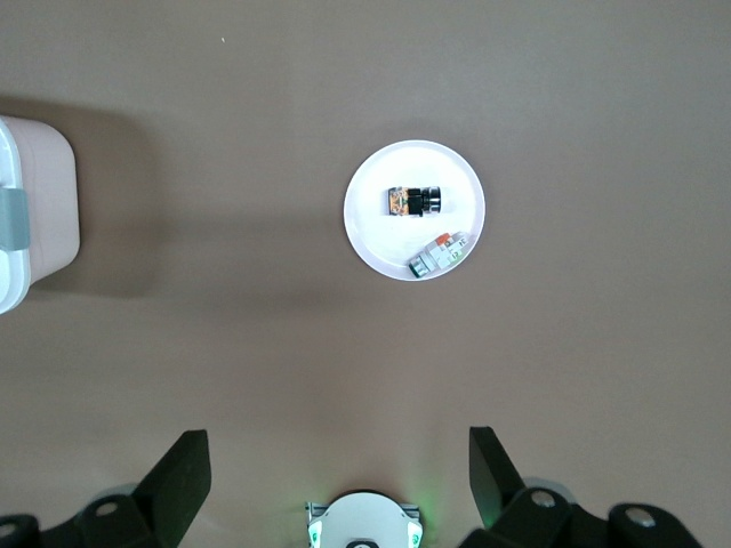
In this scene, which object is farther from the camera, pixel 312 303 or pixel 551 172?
pixel 312 303

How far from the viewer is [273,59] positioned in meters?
0.549

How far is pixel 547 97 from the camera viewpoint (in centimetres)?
55.3

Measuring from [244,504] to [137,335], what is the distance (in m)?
0.335

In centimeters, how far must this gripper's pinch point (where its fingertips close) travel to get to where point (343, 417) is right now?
54.6

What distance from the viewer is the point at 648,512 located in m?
0.096

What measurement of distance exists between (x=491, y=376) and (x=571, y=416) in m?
0.145

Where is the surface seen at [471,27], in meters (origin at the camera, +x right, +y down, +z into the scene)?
(0.125, -0.302, 0.534)

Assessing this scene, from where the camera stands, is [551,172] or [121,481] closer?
[551,172]

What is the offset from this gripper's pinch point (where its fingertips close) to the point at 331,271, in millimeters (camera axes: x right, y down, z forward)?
(-40, -66, 458)

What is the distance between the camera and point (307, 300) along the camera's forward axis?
634mm

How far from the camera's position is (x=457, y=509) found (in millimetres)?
730

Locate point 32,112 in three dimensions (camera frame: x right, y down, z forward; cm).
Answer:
(-43.8, -21.3, 57.1)

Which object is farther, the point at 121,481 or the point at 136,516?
the point at 121,481

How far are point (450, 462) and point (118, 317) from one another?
55.7 centimetres

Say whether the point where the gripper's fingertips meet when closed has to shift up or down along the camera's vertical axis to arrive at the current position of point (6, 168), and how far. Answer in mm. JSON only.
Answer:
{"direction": "up", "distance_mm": 169}

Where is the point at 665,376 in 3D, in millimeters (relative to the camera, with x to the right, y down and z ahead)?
(444, 150, 654)

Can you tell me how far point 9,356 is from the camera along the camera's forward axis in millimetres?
671

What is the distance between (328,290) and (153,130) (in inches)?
12.33

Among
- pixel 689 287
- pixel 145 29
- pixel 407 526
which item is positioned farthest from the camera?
pixel 407 526

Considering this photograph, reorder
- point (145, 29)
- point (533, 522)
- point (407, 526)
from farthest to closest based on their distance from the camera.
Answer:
point (407, 526) → point (145, 29) → point (533, 522)

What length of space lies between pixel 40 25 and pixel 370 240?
0.489 meters

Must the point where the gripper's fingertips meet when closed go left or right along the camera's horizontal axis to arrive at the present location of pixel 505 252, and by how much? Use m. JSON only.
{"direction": "right", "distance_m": 0.200}

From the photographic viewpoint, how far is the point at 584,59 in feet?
1.773

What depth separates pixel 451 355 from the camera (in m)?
0.653

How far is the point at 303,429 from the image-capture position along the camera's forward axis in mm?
694

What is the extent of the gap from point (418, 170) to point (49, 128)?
0.468 m
